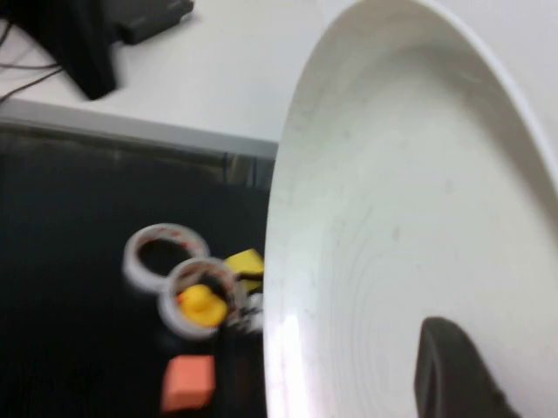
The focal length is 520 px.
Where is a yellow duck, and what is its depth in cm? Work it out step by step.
Position in the image: (204, 308)
Opposite edges: (189, 319), (214, 294)
Size in pixels = √((214 - 189)² + (319 - 294)²) = 35 px
Actual size ≈ 3.9 cm
Distance = focal length × actual size / size in pixels = 520 × 3.9 / 35 = 57.9 cm
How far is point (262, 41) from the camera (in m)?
0.99
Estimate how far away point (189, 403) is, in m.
0.49
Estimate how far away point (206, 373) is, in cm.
50.1
